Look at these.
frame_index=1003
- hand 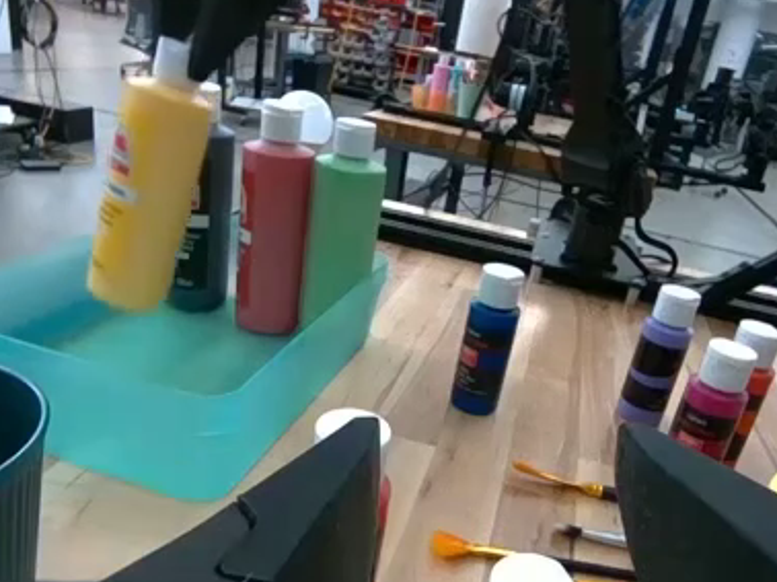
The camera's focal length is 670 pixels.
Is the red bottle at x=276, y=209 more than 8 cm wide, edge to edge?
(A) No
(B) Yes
(A) No
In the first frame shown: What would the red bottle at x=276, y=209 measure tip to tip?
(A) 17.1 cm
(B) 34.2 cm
(A) 17.1 cm
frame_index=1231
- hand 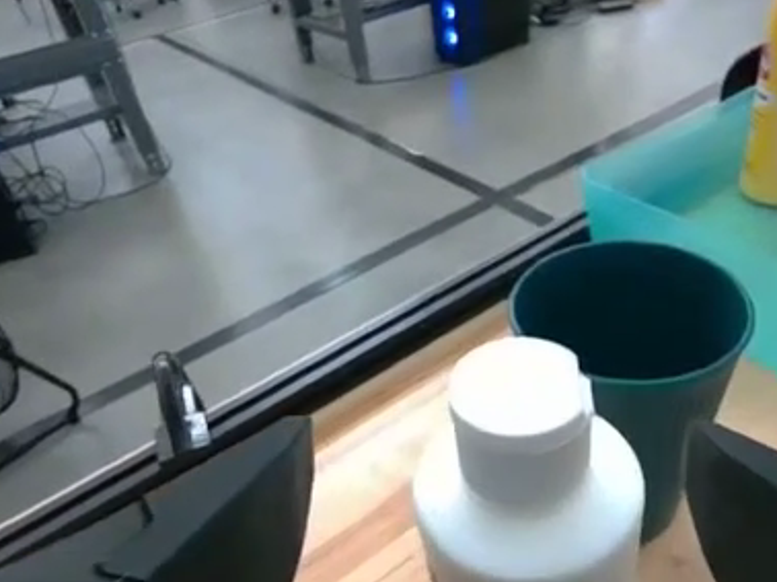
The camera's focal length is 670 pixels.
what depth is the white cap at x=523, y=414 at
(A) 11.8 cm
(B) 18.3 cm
(A) 11.8 cm
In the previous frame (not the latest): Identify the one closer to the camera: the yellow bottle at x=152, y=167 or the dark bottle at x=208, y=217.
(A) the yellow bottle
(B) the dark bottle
(A) the yellow bottle
